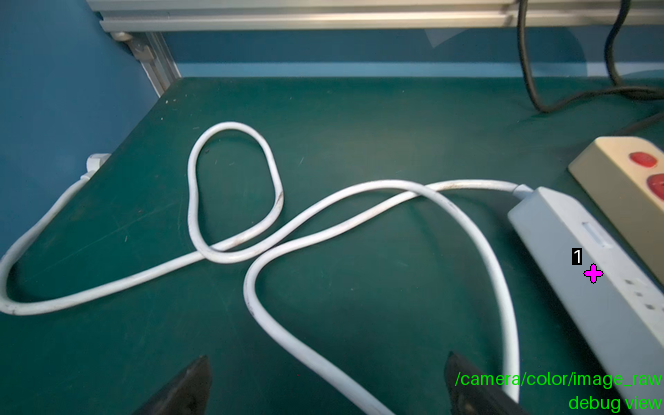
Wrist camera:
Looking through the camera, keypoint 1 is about 12.0 cm away.
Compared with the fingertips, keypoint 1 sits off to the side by 13.8 cm right.
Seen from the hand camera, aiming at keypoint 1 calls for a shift up.
